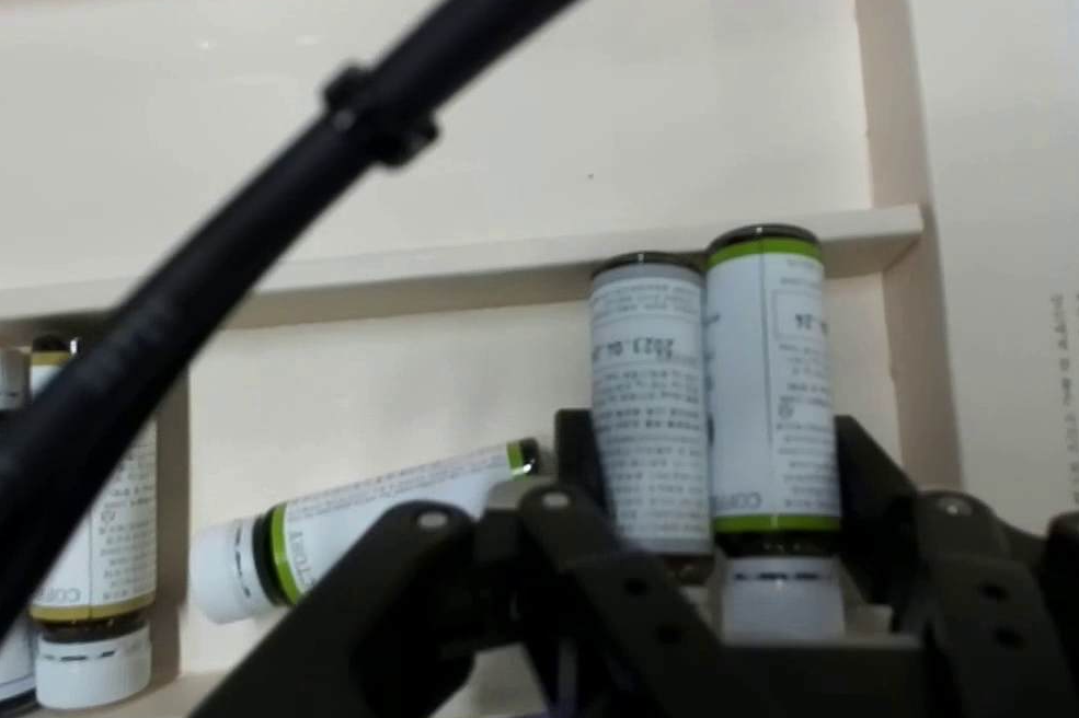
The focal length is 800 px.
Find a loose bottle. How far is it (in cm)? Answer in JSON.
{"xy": [334, 525], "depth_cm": 17.8}
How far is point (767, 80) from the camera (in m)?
0.196
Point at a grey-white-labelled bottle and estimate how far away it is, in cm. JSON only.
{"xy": [647, 400], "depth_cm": 15.9}
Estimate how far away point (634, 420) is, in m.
0.158
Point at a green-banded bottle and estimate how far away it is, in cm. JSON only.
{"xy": [773, 380], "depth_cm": 15.6}
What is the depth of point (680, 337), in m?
0.164
